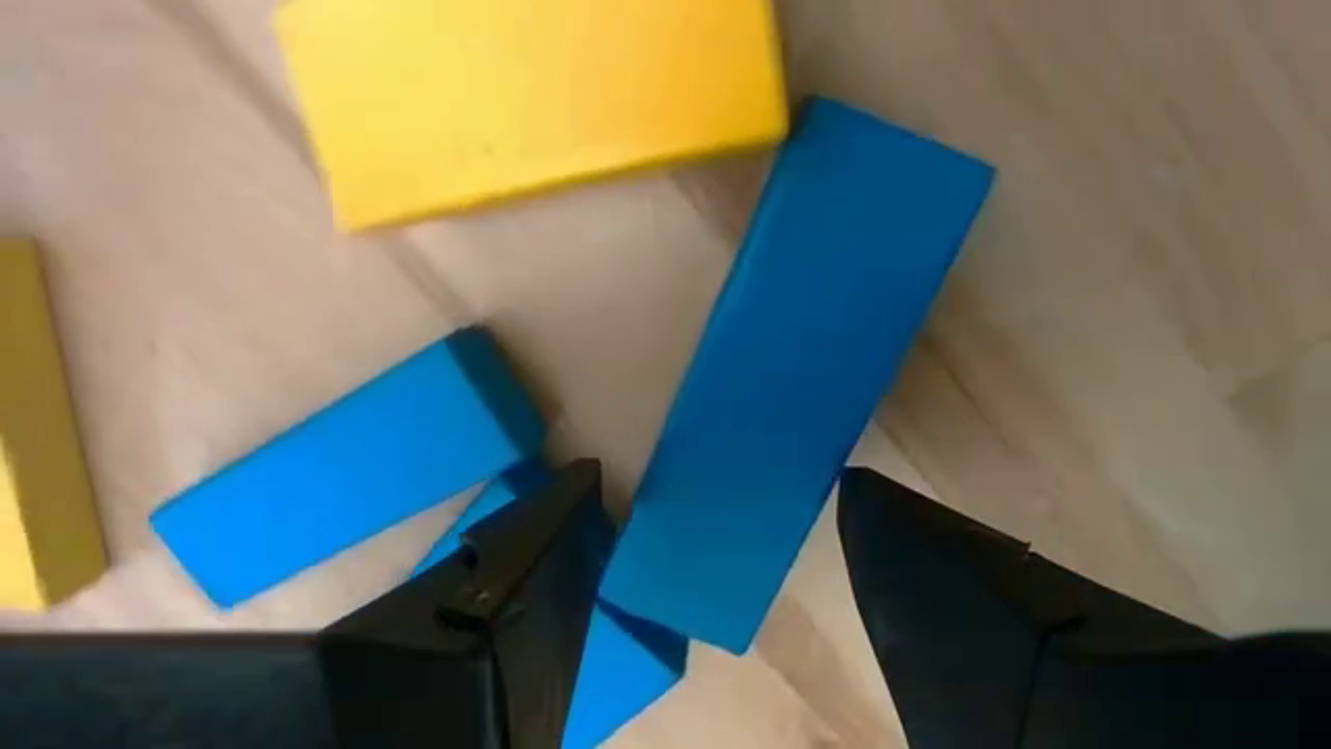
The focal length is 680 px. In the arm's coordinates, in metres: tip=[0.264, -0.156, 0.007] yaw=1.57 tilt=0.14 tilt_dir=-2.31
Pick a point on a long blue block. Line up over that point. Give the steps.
Long blue block: pixel (801, 354)
Spot straight below the gripper: (733, 498)
Error right in the image: about 0.010 m
Error up in the image: about 0.025 m
Image right, in the arm's axes = (cos(yaw), sin(yaw)) = (cos(1.57), sin(1.57)) = (0.001, 1.000)
Image up, in the arm's axes = (-sin(yaw), cos(yaw)) = (-1.000, 0.001)
Move = error right * image right + error up * image up = 0.010 * (0.001, 1.000) + 0.025 * (-1.000, 0.001) = (-0.025, 0.010) m
Goal = tip + move = (0.264, -0.156) + (-0.025, 0.010) = (0.239, -0.146) m
Length of the move = sqrt((-0.025)^2 + 0.010^2) = 0.027 m
Lined up before moving (within 0.02 m)? 0.027 >= 0.02, so no
